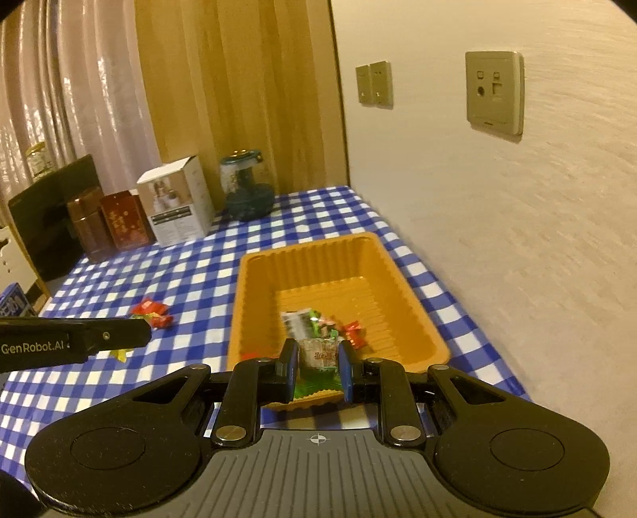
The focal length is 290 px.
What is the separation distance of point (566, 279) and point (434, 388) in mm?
226

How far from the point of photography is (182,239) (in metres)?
0.682

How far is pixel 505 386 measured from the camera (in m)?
0.274

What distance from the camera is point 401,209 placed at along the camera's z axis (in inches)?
21.38

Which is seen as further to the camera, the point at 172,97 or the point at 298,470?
the point at 172,97

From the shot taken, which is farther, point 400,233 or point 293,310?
point 400,233

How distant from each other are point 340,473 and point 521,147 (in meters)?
0.302

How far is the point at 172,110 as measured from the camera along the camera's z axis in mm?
622

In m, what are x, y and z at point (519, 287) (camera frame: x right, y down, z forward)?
(0.220, 0.013, 0.268)

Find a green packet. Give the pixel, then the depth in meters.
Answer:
(319, 357), 0.129 meters

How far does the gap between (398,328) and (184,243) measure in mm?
558

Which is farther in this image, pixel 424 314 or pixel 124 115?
pixel 124 115

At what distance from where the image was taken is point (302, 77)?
648mm

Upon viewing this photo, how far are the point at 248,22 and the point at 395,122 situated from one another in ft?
1.585

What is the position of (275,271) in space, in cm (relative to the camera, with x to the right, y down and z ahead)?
(-6.3, -0.6, 46.7)

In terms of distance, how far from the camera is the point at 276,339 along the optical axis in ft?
1.292

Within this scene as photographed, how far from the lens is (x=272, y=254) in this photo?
0.457 metres

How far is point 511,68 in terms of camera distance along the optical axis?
7.10 inches
